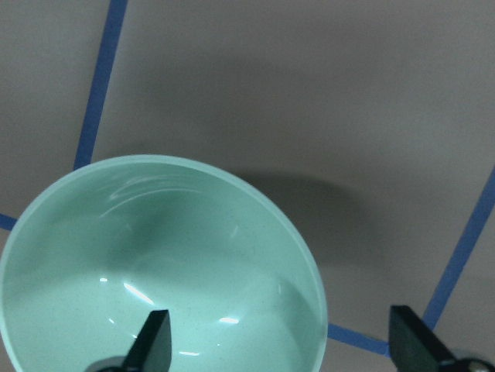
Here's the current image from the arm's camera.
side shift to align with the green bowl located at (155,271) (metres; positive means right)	-0.069
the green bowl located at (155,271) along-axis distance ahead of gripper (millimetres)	54
